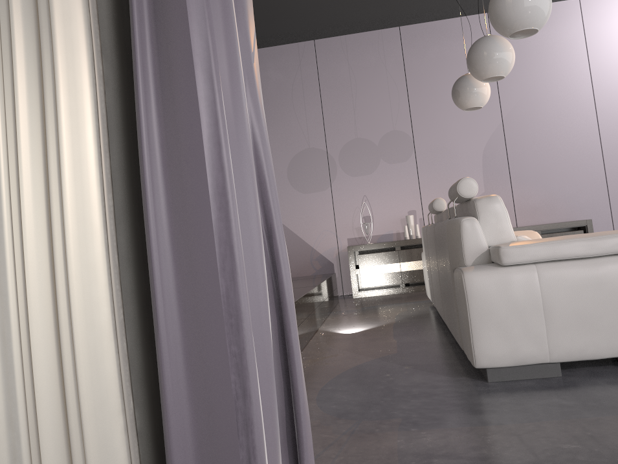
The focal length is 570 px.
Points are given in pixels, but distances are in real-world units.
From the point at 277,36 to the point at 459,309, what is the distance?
15.7ft

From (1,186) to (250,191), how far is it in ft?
1.52

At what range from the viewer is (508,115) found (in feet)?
20.8

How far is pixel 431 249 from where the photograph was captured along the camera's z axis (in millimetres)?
3754

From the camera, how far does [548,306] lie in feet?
7.33

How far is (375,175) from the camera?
6.54 m

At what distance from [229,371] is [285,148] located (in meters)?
5.94

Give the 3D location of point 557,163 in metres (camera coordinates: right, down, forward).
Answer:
(2.74, -0.75, 6.26)

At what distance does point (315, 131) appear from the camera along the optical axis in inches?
261

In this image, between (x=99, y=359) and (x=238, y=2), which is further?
(x=238, y=2)

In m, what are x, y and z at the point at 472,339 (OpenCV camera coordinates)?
(0.65, 0.43, 2.29)

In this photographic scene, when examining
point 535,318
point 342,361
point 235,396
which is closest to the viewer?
point 235,396

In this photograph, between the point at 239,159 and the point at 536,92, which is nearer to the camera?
the point at 239,159

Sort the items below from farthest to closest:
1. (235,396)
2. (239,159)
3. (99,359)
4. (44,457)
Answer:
(239,159) > (235,396) > (99,359) > (44,457)

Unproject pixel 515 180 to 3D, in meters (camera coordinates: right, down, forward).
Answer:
(2.29, -0.57, 6.33)

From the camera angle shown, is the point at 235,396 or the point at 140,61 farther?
the point at 235,396

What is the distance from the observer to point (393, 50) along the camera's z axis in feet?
21.4

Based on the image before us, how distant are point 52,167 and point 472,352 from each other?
1.89 meters

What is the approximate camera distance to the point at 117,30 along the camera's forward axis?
1.02 m

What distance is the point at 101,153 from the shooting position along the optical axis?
2.88 feet

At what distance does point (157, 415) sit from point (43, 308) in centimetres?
36

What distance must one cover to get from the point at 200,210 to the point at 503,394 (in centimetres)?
165

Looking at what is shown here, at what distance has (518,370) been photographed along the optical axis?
7.50 feet
